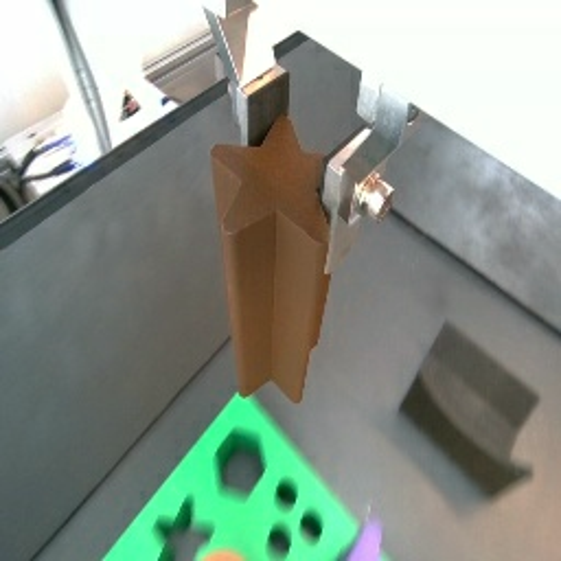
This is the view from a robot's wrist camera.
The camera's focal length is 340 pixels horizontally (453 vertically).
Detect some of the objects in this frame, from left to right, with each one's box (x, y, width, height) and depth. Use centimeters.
- green board with holes: [105, 397, 254, 164], 32.5 cm
- gray curved block: [401, 324, 138, 171], 42.6 cm

